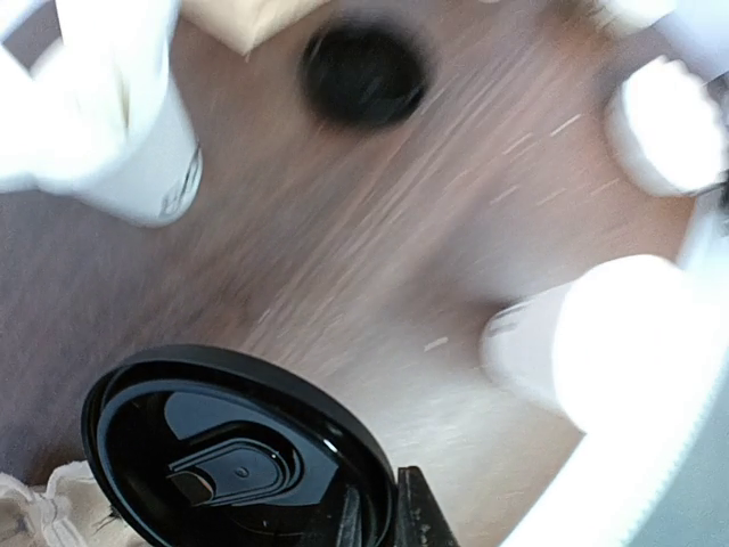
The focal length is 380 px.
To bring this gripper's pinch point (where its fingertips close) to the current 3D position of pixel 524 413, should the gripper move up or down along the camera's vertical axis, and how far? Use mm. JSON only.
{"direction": "down", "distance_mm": 43}

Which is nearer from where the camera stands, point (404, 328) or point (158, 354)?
point (158, 354)

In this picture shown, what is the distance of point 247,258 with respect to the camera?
246 millimetres

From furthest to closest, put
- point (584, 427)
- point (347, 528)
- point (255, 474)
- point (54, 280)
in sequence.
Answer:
point (54, 280), point (584, 427), point (255, 474), point (347, 528)

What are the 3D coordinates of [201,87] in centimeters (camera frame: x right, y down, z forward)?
(-13.7, -15.6, 25.4)

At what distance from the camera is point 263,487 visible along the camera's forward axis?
94 mm

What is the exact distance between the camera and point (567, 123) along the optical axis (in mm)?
304

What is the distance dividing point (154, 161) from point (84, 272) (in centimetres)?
13.2

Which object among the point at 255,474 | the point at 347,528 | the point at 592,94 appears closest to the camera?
the point at 347,528

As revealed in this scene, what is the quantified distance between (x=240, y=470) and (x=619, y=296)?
0.565 feet

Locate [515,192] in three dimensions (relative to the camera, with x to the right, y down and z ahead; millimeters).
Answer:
(111, -73, 284)

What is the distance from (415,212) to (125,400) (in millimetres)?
226

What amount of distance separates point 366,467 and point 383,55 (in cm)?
27.4

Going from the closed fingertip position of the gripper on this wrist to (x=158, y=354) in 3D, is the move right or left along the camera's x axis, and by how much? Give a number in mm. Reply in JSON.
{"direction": "left", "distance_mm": 52}

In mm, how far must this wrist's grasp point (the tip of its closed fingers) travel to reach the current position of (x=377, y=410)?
157

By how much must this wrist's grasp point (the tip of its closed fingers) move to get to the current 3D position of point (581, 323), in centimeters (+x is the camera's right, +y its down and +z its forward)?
(9.3, -3.6, 6.4)

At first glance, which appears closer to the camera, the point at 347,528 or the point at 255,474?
the point at 347,528

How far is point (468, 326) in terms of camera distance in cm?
26.4

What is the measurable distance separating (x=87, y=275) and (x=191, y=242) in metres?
0.09

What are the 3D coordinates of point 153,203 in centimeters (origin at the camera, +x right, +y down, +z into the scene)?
(-12.8, -4.7, 19.4)

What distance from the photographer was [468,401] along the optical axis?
25.7cm

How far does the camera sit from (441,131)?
28.0cm

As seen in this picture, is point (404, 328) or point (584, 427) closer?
point (584, 427)

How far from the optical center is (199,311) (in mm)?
236

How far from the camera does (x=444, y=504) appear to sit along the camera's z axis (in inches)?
9.66

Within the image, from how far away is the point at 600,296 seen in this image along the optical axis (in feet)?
0.52

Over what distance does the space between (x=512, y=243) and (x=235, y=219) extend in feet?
0.66
